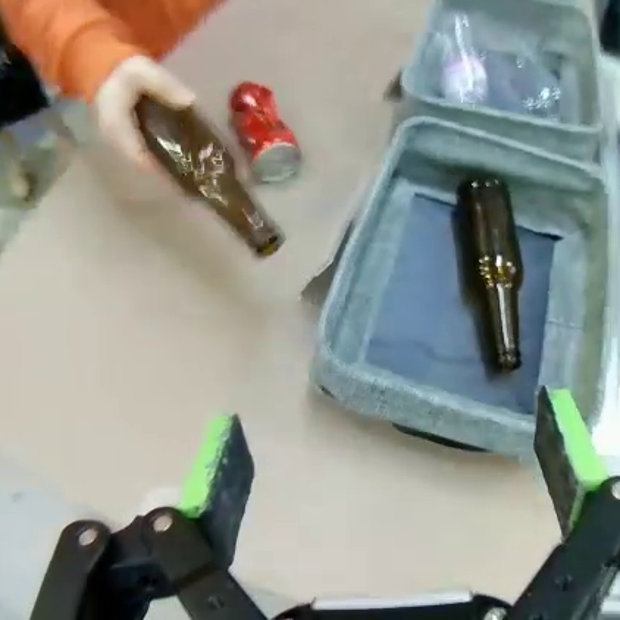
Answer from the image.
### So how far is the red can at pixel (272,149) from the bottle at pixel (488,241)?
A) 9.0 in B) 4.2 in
A

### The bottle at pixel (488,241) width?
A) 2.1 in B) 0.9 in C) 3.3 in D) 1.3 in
A

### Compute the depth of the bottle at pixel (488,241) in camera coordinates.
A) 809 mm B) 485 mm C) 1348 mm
B

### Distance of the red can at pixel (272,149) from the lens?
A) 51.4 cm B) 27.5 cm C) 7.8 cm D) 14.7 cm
A

